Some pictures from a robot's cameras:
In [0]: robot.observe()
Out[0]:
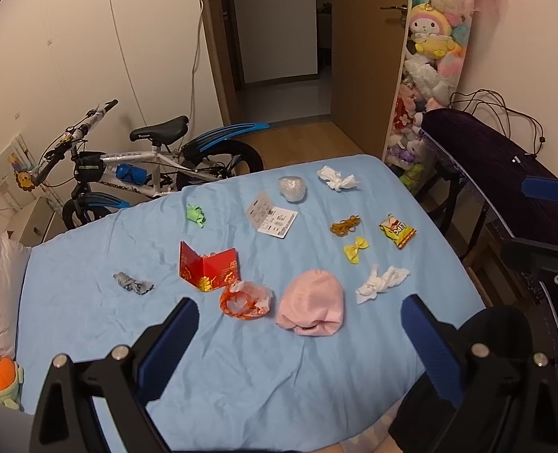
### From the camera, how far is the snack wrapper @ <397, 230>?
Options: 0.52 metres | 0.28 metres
0.52 metres

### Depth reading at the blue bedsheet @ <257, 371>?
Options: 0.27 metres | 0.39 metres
0.39 metres

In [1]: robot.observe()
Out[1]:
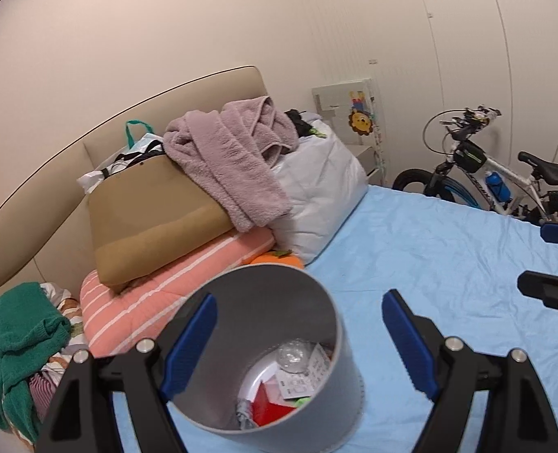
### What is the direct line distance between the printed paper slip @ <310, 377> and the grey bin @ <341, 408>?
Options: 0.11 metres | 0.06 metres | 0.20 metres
0.20 metres

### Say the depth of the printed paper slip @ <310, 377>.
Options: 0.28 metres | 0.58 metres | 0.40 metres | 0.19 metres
0.40 metres

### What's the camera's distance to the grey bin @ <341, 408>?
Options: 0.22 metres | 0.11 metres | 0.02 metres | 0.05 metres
0.22 metres

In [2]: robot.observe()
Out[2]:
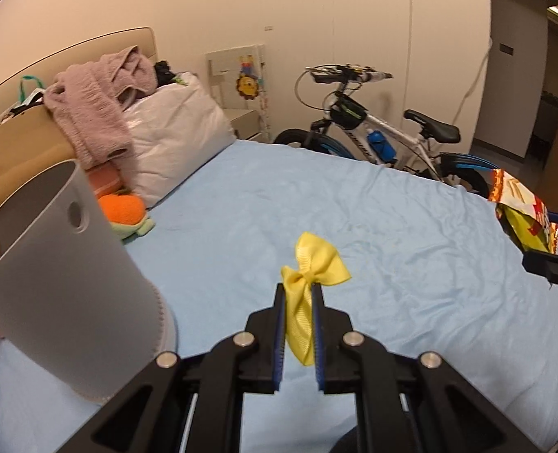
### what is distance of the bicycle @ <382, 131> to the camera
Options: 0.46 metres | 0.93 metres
0.93 metres

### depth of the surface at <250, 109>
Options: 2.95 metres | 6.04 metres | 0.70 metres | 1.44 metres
1.44 metres

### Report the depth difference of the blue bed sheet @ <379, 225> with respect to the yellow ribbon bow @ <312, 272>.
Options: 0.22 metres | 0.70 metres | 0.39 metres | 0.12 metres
0.39 metres

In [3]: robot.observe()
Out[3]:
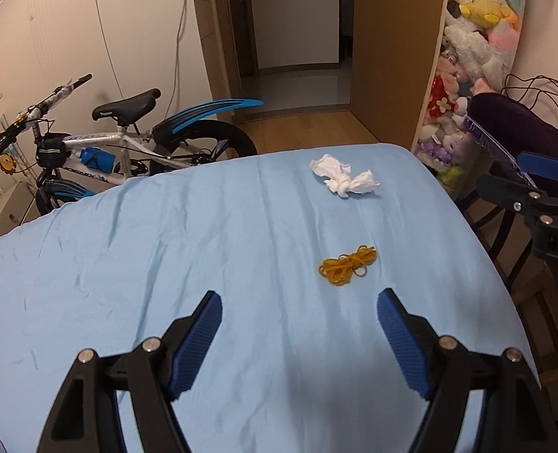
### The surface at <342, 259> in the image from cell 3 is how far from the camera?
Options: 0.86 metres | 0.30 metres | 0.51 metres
0.30 metres

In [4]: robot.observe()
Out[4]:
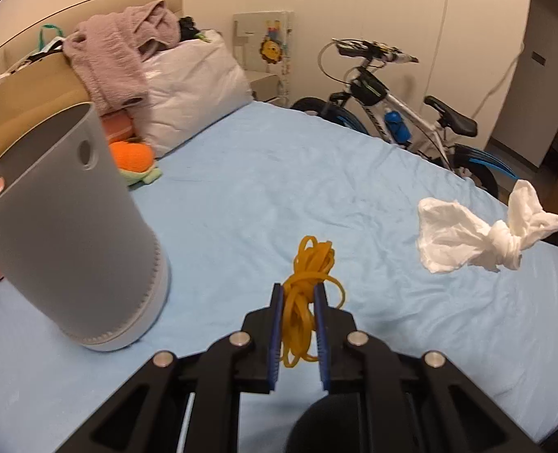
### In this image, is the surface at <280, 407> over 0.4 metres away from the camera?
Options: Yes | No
No

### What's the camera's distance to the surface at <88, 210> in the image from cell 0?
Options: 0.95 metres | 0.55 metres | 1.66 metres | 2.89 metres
0.95 metres

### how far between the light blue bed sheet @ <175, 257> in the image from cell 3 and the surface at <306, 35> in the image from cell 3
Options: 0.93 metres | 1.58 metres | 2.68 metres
2.68 metres

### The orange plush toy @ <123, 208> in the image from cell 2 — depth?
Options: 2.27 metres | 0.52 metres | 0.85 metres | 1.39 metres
0.52 metres

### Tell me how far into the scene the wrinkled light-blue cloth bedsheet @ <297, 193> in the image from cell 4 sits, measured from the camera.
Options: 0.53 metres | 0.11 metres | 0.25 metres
0.53 metres

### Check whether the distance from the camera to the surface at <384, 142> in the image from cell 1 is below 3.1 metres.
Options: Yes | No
Yes

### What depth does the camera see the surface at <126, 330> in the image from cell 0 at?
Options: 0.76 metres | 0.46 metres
0.46 metres

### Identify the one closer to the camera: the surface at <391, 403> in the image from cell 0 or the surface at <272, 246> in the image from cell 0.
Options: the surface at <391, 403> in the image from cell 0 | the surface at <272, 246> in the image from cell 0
the surface at <391, 403> in the image from cell 0

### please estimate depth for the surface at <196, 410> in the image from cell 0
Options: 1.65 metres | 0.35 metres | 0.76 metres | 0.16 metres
0.35 metres

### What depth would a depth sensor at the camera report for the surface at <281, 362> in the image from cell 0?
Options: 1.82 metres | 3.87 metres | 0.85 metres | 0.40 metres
0.40 metres

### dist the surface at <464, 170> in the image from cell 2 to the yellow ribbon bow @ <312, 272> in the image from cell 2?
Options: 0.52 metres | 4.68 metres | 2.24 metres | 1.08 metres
1.08 metres

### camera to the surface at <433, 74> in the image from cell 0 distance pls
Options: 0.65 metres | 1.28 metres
0.65 metres

